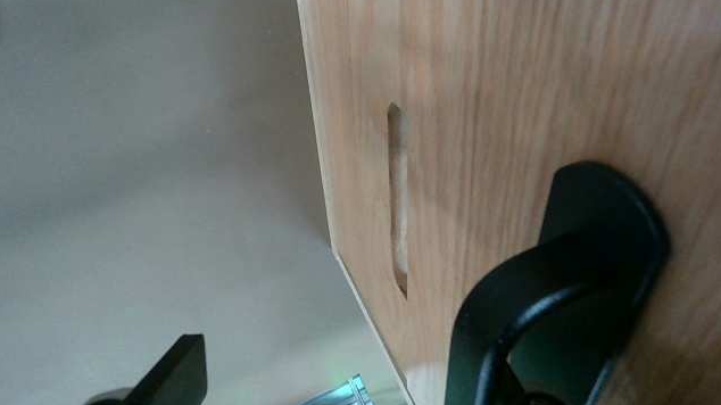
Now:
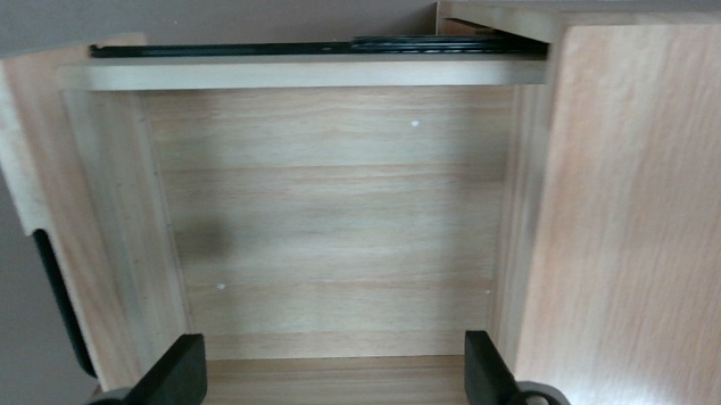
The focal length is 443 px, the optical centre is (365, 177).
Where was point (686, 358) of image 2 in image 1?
out of view
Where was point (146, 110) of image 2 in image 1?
out of view
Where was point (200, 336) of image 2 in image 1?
on the gripper
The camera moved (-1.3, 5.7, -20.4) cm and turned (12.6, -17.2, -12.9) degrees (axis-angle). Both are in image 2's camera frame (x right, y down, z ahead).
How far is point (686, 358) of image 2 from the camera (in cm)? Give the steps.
Match in image 1: out of view, so can't triangulate
Depth by eye ~ 25.9 cm
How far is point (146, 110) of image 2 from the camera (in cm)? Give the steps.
Match in image 1: out of view, so can't triangulate
Depth by eye ~ 30.5 cm
